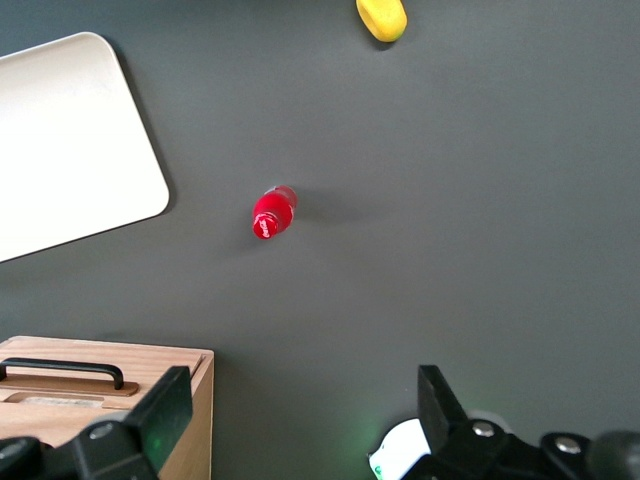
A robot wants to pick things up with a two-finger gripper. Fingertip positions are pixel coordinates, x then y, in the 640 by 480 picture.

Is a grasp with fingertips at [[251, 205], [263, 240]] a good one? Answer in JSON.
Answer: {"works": true}

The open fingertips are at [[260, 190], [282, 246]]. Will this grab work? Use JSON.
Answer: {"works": true}

